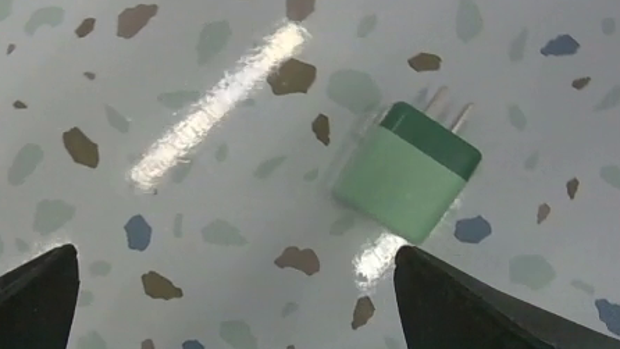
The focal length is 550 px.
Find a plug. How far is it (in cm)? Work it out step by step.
Location: (410, 167)
Edge pixels: (370, 129), (461, 187)
Apparent size = √((461 − 370)² + (187 − 129)²) = 108 px
Physical size ≈ 4.2 cm
Depth = focal length × physical size ÷ apparent size = 550 × 4.2 ÷ 108 = 21.4 cm
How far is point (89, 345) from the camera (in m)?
0.247
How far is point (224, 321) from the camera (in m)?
0.244
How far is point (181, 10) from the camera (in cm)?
24.0
